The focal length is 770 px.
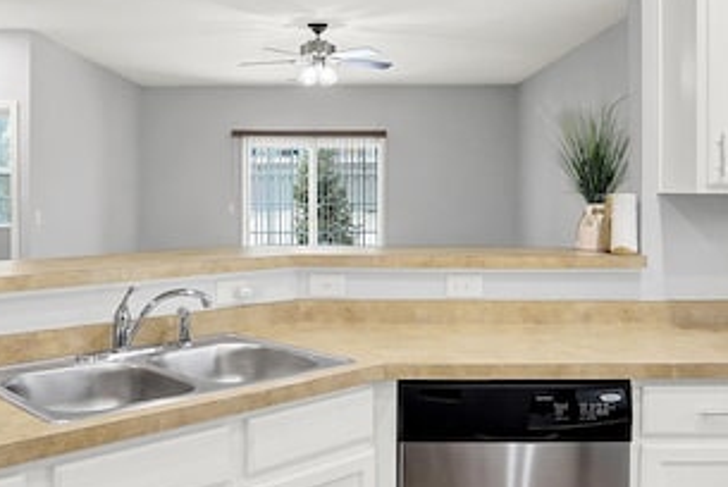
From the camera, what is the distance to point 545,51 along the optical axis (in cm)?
677

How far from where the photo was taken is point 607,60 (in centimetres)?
604

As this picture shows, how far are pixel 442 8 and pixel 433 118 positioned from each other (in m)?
3.46

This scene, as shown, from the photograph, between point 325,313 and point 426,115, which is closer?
point 325,313

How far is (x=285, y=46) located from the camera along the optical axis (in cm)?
636

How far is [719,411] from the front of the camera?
6.54 ft

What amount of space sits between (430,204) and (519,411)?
22.7 feet

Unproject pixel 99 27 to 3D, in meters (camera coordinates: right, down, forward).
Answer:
(-2.03, -1.65, 5.70)

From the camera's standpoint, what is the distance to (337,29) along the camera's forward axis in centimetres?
585

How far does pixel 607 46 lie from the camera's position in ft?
19.8

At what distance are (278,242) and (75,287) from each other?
6.78m

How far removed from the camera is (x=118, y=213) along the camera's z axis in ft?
25.8

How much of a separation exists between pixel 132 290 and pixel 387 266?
86 cm

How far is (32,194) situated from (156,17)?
1728 millimetres

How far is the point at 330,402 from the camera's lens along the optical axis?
1866 millimetres

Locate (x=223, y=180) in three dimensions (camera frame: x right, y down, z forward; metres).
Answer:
(-1.61, -0.73, 8.59)

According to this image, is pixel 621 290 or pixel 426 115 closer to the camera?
pixel 621 290

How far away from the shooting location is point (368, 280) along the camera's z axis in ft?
8.41

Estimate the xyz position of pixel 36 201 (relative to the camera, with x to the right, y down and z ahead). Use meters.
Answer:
(-2.60, -0.34, 5.95)

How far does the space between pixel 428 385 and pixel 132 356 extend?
0.77 meters

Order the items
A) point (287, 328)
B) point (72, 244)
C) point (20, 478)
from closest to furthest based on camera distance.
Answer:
point (20, 478) → point (287, 328) → point (72, 244)

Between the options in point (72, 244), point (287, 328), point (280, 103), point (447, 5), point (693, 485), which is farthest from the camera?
point (280, 103)

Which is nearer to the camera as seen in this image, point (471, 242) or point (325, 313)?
point (325, 313)
